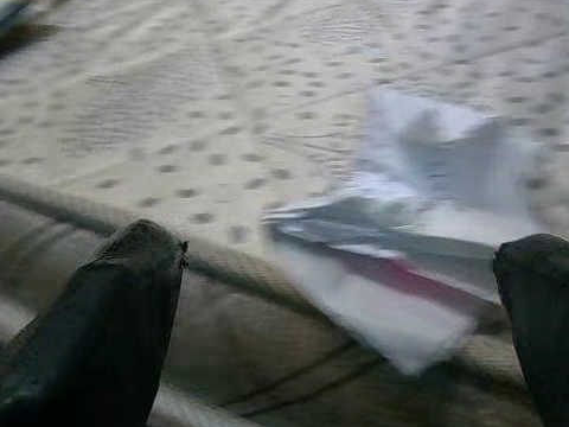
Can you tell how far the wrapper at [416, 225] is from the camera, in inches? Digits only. 5.2
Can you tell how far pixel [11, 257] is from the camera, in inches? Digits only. 8.9
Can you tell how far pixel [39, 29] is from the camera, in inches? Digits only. 14.8
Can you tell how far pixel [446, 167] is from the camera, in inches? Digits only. 5.6
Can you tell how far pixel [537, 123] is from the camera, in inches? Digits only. 7.8
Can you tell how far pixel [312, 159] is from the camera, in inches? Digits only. 8.1
